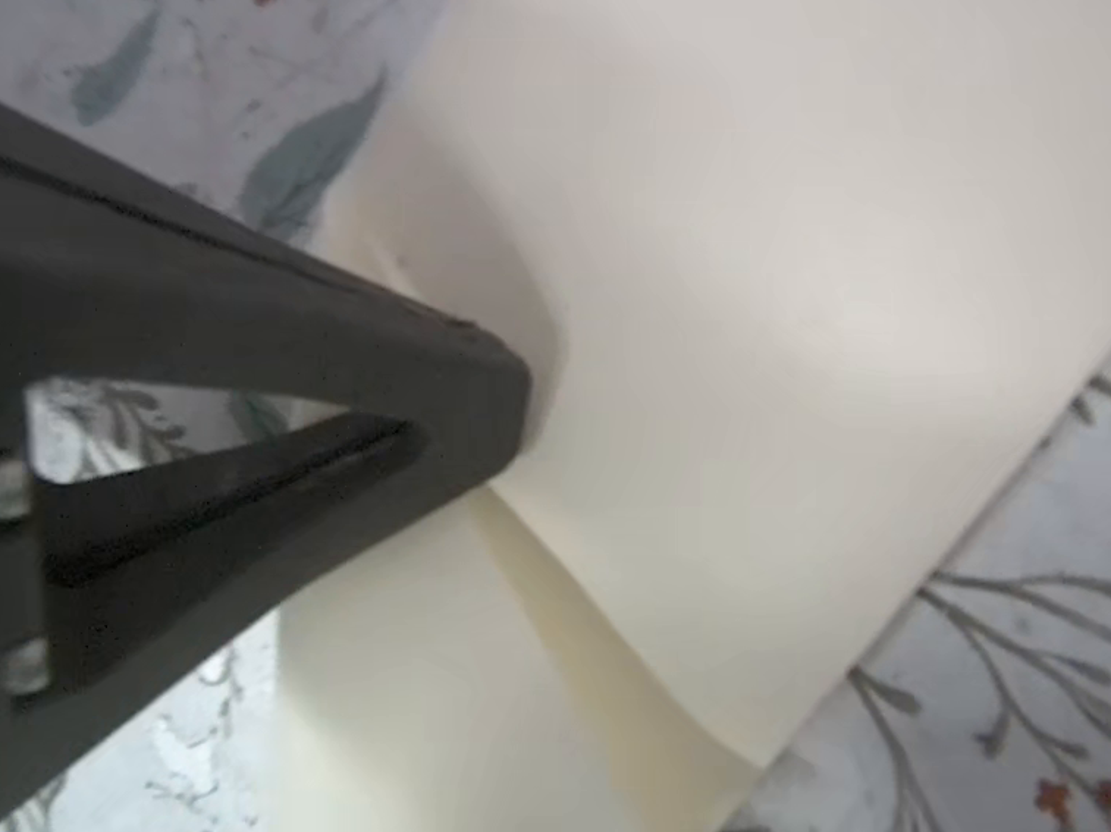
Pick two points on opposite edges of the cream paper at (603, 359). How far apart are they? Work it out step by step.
Real size ≈ 9.6 cm
Edge pixels: (360, 158), (900, 604)
Size in pixels = √((900 − 360)² + (604 − 158)²) = 700 px
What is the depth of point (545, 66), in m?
0.140
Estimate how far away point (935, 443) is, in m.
0.117
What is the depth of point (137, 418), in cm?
16.8
